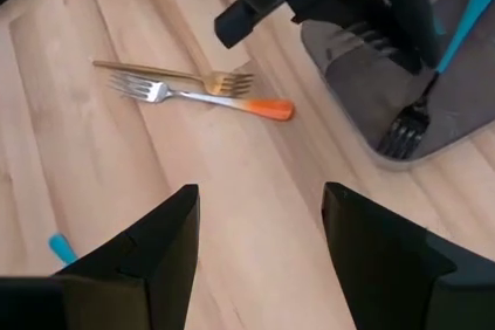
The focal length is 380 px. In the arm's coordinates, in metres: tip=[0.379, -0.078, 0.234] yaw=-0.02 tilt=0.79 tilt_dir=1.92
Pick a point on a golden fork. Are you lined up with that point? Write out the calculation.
Golden fork: pixel (224, 83)
Where the gripper would land if lowered vertically: (337, 249)
Error right in the image ≈ -0.099 m
Error up in the image ≈ 0.166 m
Image right, in the arm's axes = (cos(yaw), sin(yaw)) = (cos(-0.02), sin(-0.02)) = (1.000, -0.020)
Image up, in the arm's axes = (-sin(yaw), cos(yaw)) = (0.020, 1.000)
Move = error right × image right + error up × image up = -0.099 × (1.000, -0.020) + 0.166 × (0.020, 1.000) = (-0.096, 0.168) m
Goal = tip + move = (0.379, -0.078) + (-0.096, 0.168) = (0.283, 0.090) m
Distance to move = √((-0.096)² + 0.168²) = 0.193 m
Lined up (within 0.02 m)? 0.193 ≥ 0.02, so no
